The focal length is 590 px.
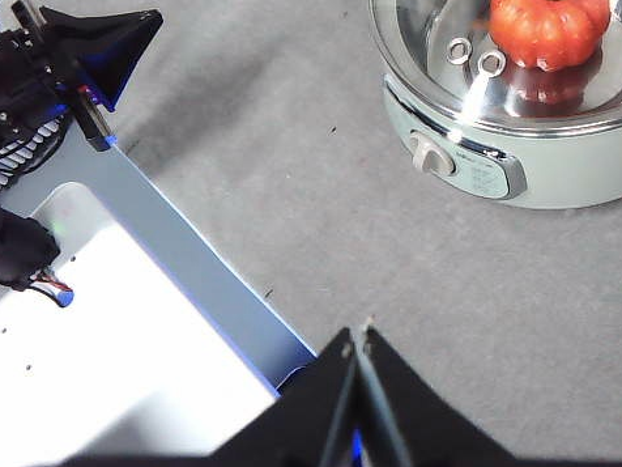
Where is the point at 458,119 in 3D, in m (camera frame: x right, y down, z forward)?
(0.088, -0.068, 0.346)

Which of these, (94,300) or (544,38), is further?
(94,300)

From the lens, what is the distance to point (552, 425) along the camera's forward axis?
1.299 ft

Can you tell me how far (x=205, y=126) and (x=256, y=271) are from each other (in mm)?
164

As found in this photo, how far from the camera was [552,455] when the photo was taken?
39.1cm

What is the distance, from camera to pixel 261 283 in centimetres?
50.6

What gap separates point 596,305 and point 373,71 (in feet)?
0.919

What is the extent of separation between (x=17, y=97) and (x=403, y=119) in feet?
0.894

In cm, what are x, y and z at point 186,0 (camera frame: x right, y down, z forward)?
(-13.3, -25.0, 64.7)

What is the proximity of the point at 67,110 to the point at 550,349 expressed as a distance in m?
0.407

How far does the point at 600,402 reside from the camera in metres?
0.389

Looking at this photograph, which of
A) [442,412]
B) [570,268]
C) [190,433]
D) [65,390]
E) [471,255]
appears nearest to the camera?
[442,412]

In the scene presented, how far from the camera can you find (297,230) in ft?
1.681

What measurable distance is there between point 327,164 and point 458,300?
16.9 cm

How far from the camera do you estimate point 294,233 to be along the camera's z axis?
1.679 feet

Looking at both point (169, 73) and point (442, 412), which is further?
point (169, 73)

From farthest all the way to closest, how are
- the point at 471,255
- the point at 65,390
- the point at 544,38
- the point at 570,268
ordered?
1. the point at 65,390
2. the point at 471,255
3. the point at 570,268
4. the point at 544,38

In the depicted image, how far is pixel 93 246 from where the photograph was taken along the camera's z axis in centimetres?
57.6

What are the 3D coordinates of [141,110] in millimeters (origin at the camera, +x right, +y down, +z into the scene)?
(-171, -125, 616)

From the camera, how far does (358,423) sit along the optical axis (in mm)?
116

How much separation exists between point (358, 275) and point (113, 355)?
0.746ft

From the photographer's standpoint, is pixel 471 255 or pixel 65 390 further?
pixel 65 390

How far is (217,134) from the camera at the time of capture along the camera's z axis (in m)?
0.575
